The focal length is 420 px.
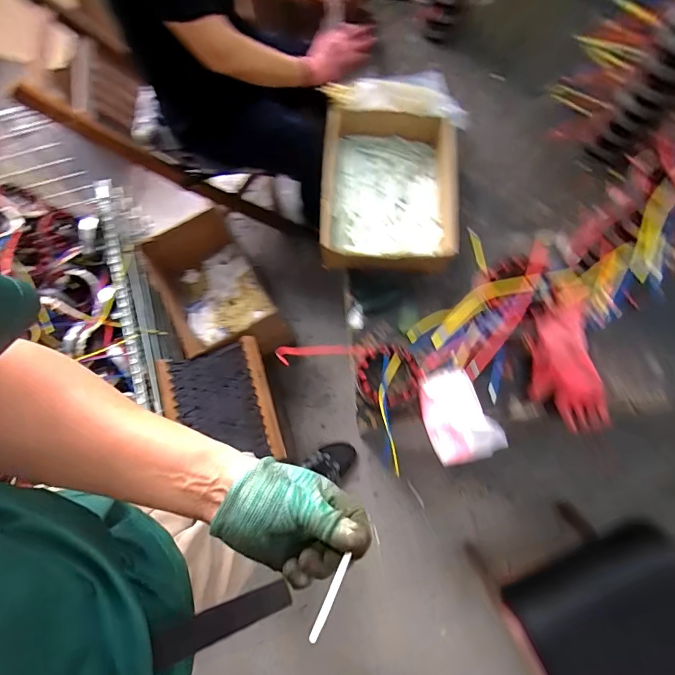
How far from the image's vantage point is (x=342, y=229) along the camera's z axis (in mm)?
832

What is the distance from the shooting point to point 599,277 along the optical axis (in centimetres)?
72.1

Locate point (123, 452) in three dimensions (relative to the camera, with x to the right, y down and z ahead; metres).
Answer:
(-0.176, 0.095, 0.343)

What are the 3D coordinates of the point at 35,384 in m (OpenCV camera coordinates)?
(-0.236, 0.036, 0.326)

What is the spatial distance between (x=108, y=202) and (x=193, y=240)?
23.9cm

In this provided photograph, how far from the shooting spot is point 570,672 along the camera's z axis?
819mm

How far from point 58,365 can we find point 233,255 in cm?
102.9

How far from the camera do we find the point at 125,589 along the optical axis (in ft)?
1.17

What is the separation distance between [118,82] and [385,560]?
4.774 feet

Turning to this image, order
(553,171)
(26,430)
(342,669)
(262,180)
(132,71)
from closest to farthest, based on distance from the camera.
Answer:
(26,430) → (553,171) → (132,71) → (342,669) → (262,180)

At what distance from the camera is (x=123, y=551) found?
41.4 centimetres

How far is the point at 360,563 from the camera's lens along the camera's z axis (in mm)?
1209

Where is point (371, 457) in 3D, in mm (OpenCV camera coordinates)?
(100, 356, 1235)

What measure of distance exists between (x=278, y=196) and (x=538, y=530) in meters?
1.36

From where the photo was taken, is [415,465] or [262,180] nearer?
[415,465]

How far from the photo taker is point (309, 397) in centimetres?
133.2

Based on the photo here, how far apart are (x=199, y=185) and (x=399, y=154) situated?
59.2cm

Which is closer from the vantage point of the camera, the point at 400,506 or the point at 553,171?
the point at 553,171

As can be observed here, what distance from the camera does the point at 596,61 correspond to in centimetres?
80.2

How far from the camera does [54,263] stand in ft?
3.31

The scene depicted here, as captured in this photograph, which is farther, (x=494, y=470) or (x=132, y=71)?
(x=494, y=470)

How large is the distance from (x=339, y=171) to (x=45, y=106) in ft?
2.00

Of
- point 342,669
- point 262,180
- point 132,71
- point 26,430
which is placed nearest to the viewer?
point 26,430
